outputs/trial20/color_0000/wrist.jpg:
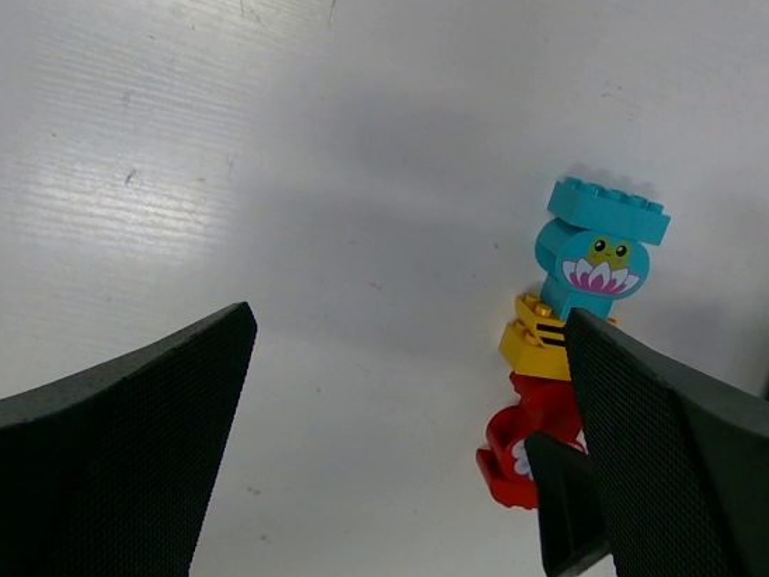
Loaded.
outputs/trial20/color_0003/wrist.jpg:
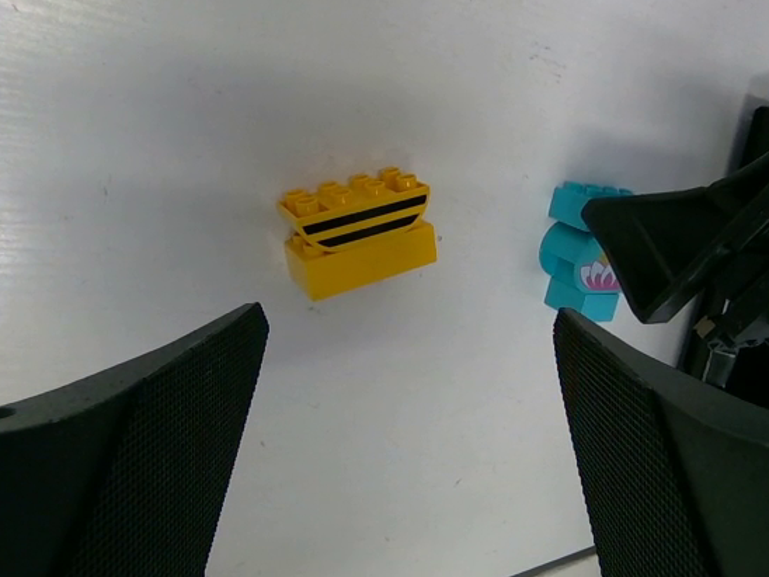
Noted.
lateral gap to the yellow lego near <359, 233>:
0.025 metres to the left.
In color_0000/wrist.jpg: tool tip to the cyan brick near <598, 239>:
0.193 metres.
